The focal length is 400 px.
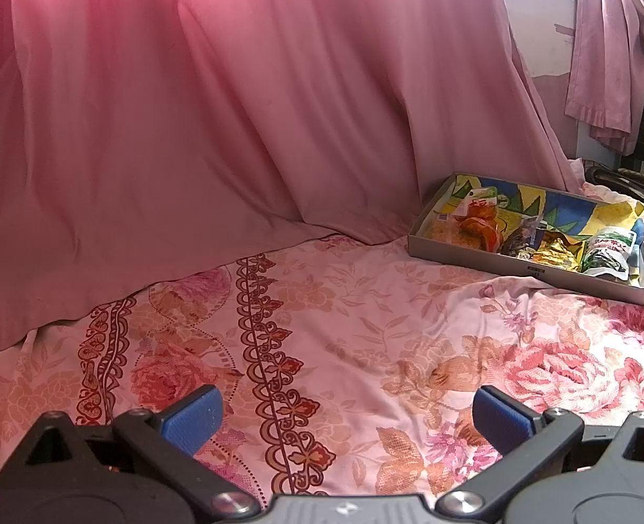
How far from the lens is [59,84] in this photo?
0.417 metres

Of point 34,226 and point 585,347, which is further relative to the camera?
point 34,226

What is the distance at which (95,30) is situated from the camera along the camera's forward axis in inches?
17.55

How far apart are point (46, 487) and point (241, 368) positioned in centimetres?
30.9

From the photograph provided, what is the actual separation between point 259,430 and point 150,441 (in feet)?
0.741

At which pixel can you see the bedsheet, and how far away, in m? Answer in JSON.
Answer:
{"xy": [346, 329], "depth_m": 0.398}

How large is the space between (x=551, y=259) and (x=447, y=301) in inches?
6.76

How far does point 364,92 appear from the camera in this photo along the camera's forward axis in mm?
623

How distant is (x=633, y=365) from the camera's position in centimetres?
31.1

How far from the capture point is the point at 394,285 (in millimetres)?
478

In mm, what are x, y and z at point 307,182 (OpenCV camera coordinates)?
(-24, -128, 622)

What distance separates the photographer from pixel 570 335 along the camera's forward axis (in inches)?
14.50

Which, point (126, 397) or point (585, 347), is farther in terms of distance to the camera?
point (585, 347)

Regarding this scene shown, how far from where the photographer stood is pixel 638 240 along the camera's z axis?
0.468 meters

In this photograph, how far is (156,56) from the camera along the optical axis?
0.517 m

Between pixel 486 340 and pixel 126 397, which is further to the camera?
pixel 486 340

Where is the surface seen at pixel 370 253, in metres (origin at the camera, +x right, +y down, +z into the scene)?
(0.067, -0.013, 0.547)

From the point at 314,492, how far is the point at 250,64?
52.1 centimetres

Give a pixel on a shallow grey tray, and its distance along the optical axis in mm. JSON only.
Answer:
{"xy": [525, 270], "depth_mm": 467}
